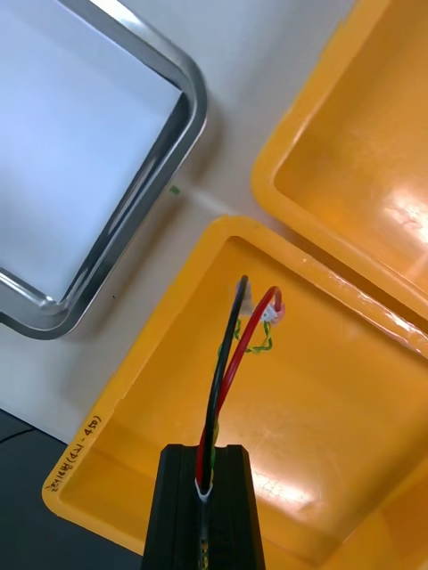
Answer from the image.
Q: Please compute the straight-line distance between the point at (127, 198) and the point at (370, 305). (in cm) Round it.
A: approx 21 cm
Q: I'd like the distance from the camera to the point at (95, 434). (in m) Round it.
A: It's 0.29 m away.
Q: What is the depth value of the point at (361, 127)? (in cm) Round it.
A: Approximately 28 cm.
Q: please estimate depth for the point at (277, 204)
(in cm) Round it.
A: About 23 cm from the camera.
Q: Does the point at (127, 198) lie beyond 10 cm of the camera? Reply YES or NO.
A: YES
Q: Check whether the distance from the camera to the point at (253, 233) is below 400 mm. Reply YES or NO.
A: YES
